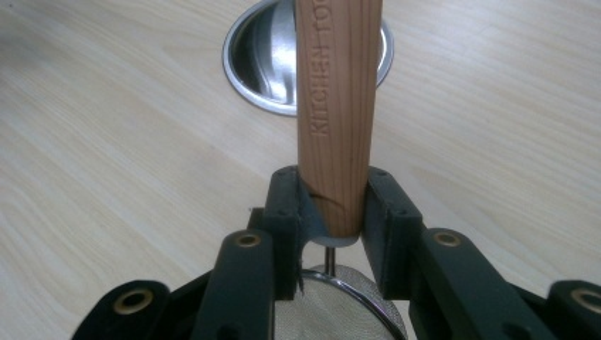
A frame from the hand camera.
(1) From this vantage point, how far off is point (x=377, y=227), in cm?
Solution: 8.3 cm
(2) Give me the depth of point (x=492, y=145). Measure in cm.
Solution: 22.5 cm
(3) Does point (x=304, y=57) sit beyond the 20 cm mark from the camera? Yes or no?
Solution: No
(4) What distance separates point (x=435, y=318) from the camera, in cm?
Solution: 6.5 cm
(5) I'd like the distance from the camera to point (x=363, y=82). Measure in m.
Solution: 0.080 m
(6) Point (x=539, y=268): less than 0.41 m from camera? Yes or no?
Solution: Yes
